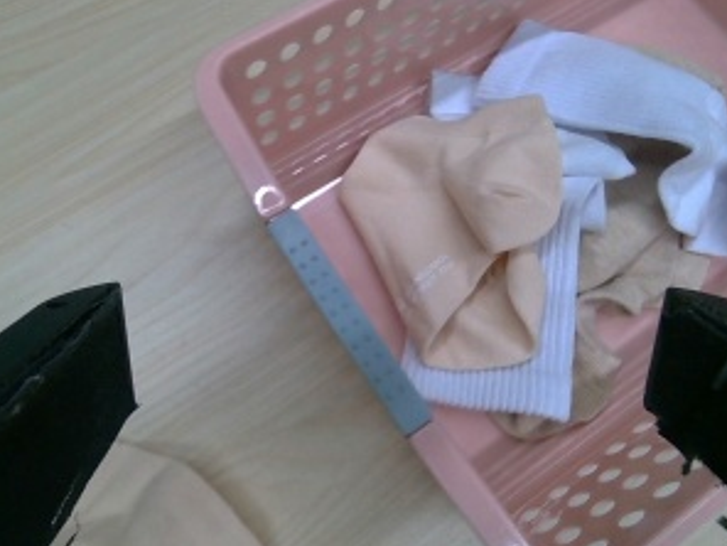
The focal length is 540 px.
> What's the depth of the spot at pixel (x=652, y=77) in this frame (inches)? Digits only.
9.8
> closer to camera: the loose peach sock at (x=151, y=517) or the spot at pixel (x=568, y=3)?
loose peach sock at (x=151, y=517)
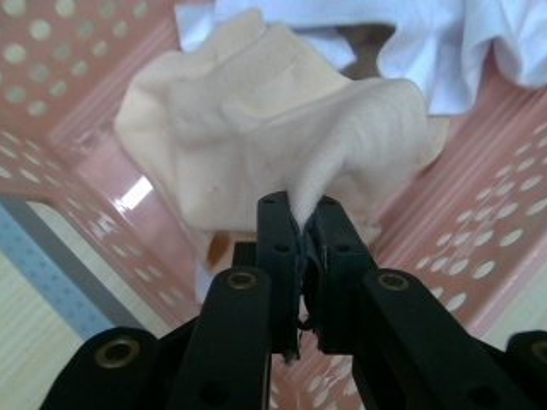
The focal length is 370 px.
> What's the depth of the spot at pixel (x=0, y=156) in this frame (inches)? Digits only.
5.8
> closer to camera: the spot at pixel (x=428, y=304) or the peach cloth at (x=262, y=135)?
spot at pixel (x=428, y=304)
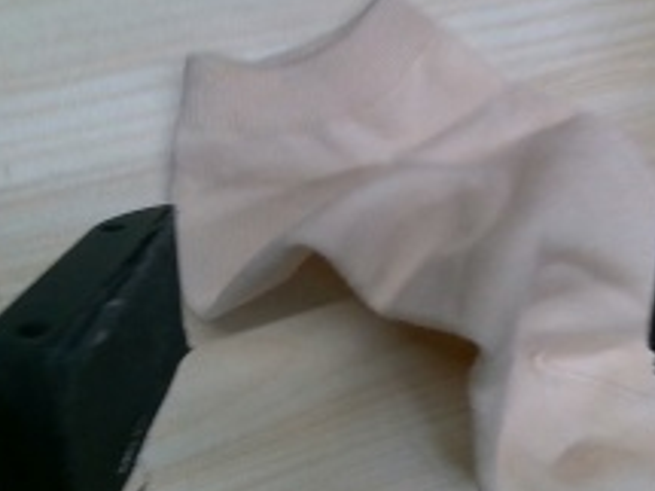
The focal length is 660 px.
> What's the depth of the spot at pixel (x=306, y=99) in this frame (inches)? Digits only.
6.9
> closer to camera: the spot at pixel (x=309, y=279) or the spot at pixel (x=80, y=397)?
spot at pixel (x=80, y=397)
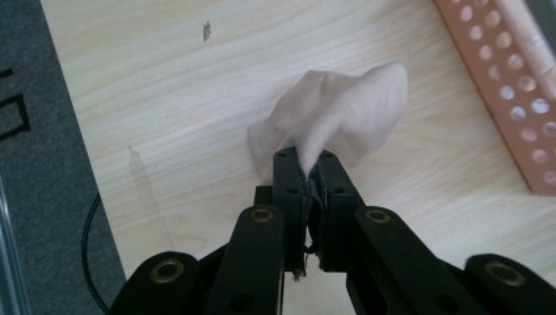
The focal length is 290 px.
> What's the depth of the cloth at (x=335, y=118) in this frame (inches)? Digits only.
4.7
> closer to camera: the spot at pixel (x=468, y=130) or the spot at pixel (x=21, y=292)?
spot at pixel (x=468, y=130)
